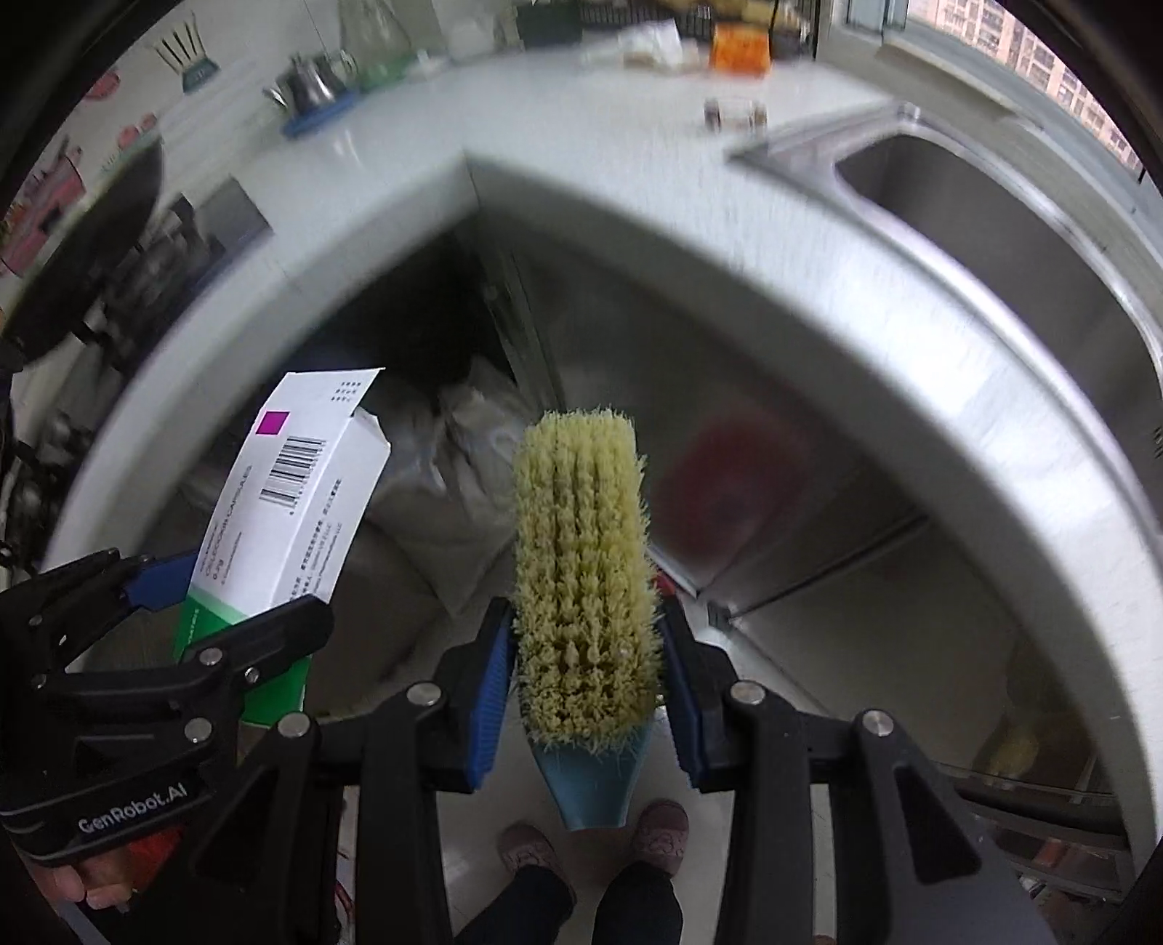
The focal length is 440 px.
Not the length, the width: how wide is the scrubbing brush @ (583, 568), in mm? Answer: The scrubbing brush @ (583, 568): about 34 mm.
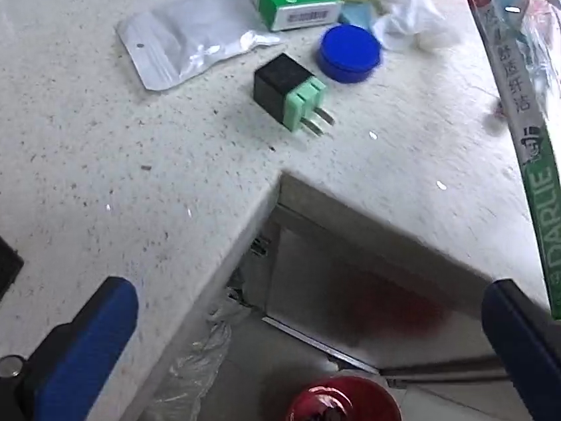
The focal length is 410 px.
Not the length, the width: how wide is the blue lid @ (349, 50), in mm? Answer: The blue lid @ (349, 50): about 43 mm.
